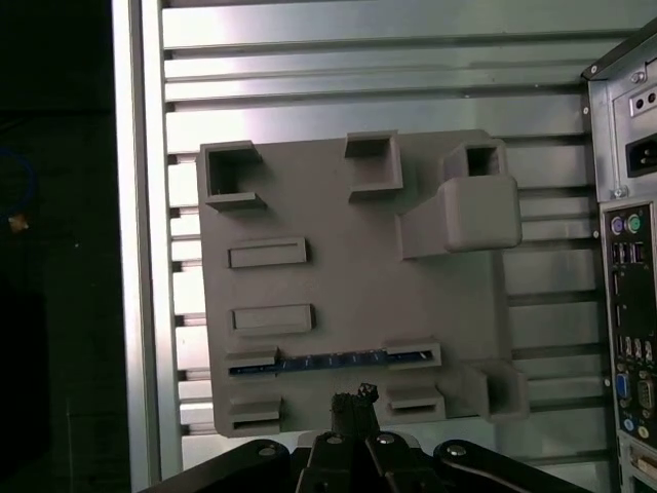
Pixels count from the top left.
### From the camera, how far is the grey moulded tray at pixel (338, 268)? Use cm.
I'd estimate 29.3 cm.

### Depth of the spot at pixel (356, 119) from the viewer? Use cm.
Around 30.3 cm.

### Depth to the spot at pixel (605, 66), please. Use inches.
11.1 in, roughly.

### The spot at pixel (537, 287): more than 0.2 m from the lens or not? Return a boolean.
true

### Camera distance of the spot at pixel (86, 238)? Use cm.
That's 109.0 cm.

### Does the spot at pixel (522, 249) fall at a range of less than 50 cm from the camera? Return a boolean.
true

